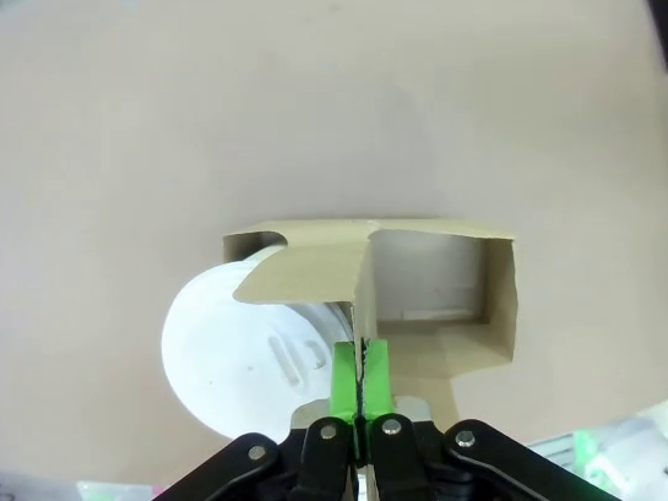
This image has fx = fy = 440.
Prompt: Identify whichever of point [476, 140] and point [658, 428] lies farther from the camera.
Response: point [658, 428]

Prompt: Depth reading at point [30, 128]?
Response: 40.1 cm

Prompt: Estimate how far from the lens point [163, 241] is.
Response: 41.9 cm

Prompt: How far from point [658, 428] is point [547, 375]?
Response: 43.9 cm

